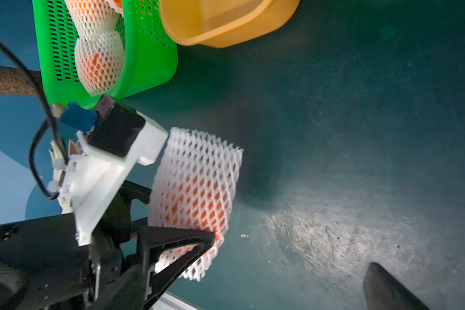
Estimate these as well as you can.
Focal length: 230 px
(1) Current distance from fingertips to the perforated green plastic basket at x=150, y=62 in centimeters? Digits only.
Solution: 28.5
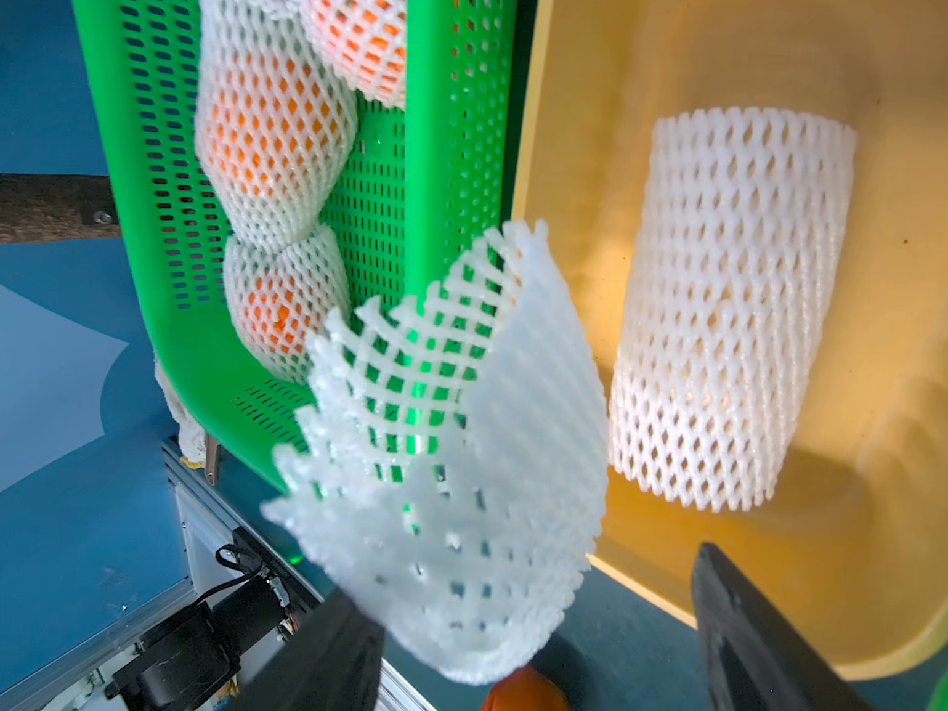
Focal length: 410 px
(2) Current distance from fingertips to the perforated green plastic basket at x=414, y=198 in centimeters? Digits only.
Solution: 11.1
